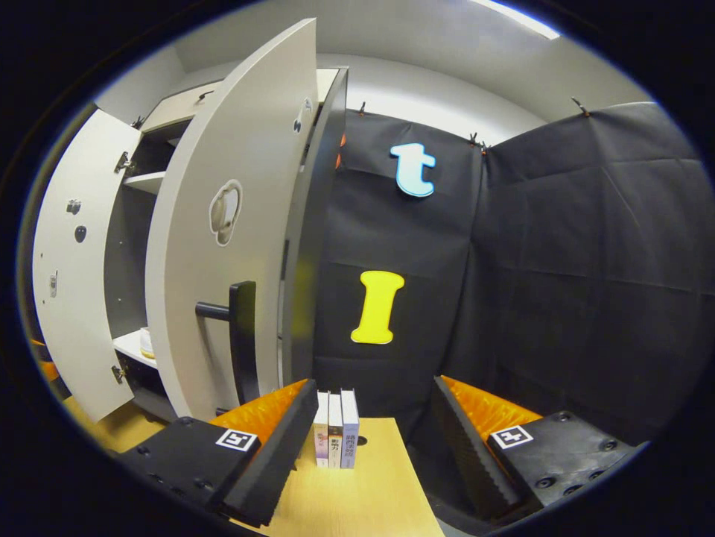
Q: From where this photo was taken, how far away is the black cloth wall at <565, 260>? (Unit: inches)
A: About 17.8 inches.
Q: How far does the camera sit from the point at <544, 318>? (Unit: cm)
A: It's about 49.2 centimeters away.
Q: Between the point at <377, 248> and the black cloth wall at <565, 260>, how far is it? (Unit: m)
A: The distance is about 0.613 meters.
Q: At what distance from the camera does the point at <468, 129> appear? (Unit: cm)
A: The point at <468, 129> sits about 91.1 centimeters away.
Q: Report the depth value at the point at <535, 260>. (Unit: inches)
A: The camera is 22.0 inches from the point at <535, 260>.
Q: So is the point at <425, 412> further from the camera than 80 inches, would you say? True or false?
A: False
